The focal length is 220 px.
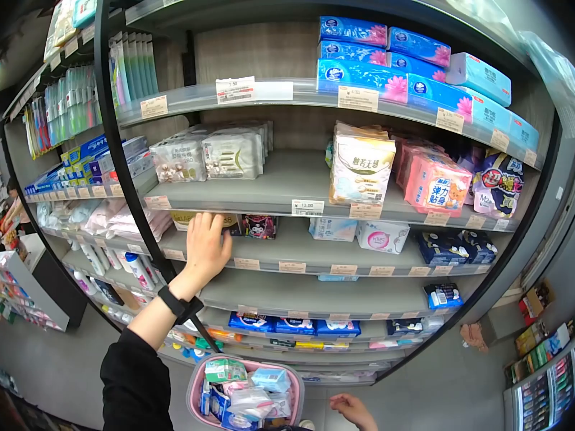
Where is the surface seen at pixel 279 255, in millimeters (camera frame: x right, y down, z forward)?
(-17, 87, 476)

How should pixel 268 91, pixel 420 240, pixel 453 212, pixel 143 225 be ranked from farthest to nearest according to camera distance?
pixel 420 240 > pixel 143 225 > pixel 453 212 > pixel 268 91

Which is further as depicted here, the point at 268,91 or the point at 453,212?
the point at 453,212

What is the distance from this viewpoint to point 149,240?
1.379 feet

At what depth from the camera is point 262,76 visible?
1.684 feet

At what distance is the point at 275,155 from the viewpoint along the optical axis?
22.54 inches

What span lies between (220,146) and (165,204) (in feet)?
0.51

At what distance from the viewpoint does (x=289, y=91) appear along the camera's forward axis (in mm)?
259

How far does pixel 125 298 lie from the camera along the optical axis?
77.0 centimetres

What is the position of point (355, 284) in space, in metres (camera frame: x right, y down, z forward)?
(0.209, 0.209, 0.628)

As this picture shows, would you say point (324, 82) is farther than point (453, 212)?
No

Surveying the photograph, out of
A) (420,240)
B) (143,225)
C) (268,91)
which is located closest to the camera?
(268,91)

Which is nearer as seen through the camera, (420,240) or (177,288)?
(177,288)

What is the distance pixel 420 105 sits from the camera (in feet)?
0.84

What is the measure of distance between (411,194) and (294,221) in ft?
0.96

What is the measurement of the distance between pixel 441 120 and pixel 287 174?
0.33 metres

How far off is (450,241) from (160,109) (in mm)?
667

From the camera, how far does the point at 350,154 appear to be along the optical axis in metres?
0.31

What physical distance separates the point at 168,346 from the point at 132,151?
1346 millimetres

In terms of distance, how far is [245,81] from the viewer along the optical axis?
256 mm

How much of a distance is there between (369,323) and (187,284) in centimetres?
64.5

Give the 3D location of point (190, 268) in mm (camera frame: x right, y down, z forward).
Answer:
(-179, 97, 373)

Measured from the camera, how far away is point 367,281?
0.63 metres
